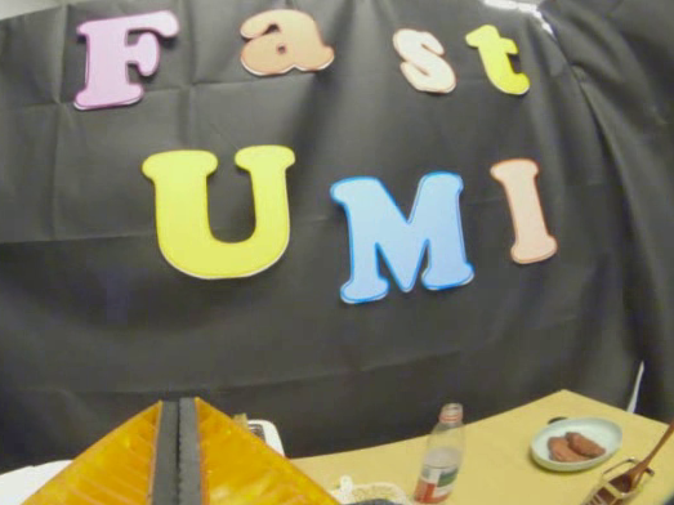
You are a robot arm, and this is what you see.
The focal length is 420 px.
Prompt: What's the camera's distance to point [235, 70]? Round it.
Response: 95 cm

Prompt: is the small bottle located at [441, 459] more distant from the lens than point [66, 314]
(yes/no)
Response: no

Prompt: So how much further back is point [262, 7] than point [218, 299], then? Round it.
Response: 16 cm

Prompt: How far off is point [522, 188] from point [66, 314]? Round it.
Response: 121 cm

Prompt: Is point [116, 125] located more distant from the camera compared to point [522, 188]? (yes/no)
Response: no

